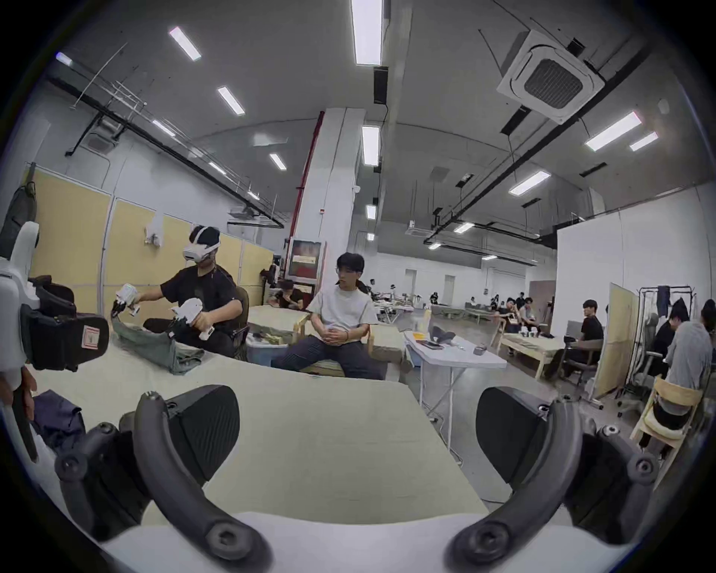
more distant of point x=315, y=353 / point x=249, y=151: Point x=249, y=151.
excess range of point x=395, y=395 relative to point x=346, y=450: 0.4 metres.
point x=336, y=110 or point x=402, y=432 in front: Point x=402, y=432.
